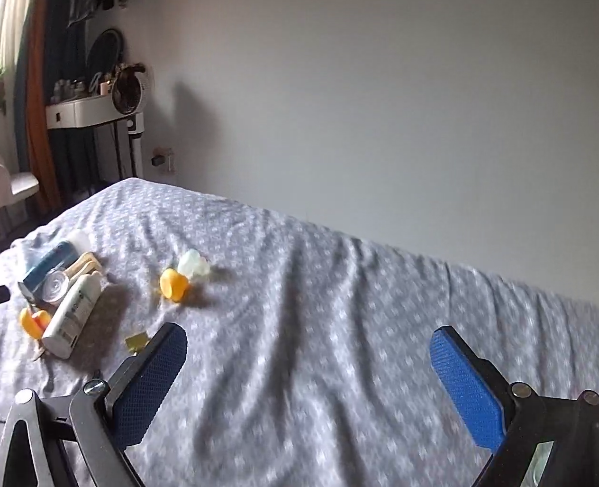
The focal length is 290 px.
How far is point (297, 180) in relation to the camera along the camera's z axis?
3.844 feet

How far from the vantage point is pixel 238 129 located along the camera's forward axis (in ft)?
3.83

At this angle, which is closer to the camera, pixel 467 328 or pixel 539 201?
pixel 467 328

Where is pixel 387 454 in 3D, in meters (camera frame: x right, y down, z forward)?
(0.087, 0.211, 0.227)

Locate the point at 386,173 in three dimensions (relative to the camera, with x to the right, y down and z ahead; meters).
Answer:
(0.318, -0.257, 1.020)

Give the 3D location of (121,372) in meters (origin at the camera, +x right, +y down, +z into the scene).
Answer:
(-0.055, 0.040, 0.071)

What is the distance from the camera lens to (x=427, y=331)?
0.37m

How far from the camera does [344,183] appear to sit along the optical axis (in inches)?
43.38

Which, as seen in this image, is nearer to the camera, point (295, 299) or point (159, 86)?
point (295, 299)

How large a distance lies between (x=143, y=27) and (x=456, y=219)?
1.79 metres

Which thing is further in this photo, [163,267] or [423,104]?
[423,104]

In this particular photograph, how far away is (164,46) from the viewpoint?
1.10 metres

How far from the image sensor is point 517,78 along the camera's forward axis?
0.66 meters

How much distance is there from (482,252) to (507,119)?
20.52 inches

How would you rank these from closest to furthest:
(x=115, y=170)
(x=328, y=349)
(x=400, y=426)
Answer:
(x=400, y=426), (x=328, y=349), (x=115, y=170)

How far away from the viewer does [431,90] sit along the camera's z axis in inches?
32.31

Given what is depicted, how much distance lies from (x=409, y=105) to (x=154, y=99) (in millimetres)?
1238

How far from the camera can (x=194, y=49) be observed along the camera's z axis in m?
1.06

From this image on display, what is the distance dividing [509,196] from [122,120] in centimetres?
172.7

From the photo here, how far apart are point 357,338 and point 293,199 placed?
0.92m

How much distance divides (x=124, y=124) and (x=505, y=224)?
185.5 centimetres

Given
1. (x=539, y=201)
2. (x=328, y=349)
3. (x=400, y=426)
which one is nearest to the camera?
(x=400, y=426)

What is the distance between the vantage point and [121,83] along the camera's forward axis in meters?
1.03
